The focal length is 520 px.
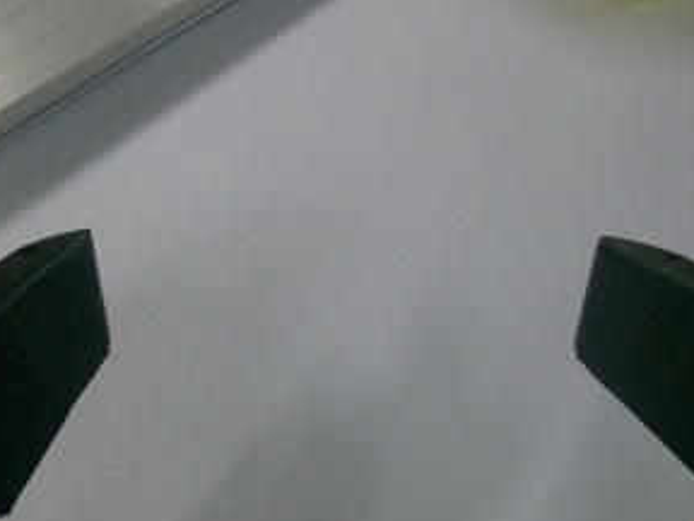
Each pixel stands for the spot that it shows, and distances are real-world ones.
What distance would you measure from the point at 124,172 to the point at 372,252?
10.6 cm

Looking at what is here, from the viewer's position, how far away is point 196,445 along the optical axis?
0.14 meters

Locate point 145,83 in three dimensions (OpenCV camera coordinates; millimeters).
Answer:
(-94, -83, 239)

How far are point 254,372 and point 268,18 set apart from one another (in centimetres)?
19.6

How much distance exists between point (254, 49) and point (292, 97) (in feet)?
0.14

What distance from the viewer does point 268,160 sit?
208 mm

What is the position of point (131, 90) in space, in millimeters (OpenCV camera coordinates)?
(-100, -79, 236)

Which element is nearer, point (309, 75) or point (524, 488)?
point (524, 488)

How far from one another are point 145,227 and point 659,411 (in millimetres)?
164

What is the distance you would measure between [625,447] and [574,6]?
0.22 m

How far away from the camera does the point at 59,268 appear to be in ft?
0.27

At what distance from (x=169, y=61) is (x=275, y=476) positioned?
0.662 ft

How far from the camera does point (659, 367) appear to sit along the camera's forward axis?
0.08 meters

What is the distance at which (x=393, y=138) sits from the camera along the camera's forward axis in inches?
8.45

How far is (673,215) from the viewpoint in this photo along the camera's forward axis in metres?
0.19

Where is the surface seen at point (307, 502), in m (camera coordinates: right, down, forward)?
(-0.010, 0.062, 0.133)

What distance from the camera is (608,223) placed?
18.9 cm

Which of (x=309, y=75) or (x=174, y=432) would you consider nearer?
(x=174, y=432)

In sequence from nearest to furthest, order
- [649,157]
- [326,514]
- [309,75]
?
1. [326,514]
2. [649,157]
3. [309,75]

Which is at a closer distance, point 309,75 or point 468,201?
point 468,201

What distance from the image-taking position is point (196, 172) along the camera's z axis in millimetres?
204

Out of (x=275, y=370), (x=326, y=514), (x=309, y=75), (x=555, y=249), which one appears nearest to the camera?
(x=326, y=514)

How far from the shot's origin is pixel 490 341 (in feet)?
0.53
